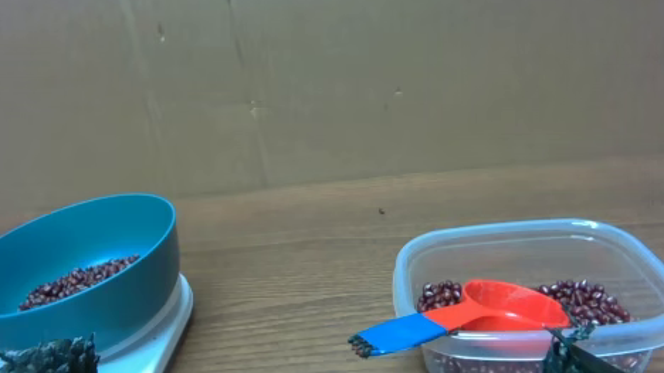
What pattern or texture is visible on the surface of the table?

The table surface displays a brown wood-grain pattern of fine streaks.

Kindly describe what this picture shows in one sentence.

The picture shows a wooden tabletop bearing a blue bowl of dark beans on a white base at the left and a clear container of similar beans with a red scoop at the right, in front of a plain brownish backdrop.

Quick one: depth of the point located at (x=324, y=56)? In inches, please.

22.8 inches

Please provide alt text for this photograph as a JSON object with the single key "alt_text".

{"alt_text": "A blue bowl and a clear plastic container, both holding dark red beans, on a wooden surface, with a red scoop resting in the container."}

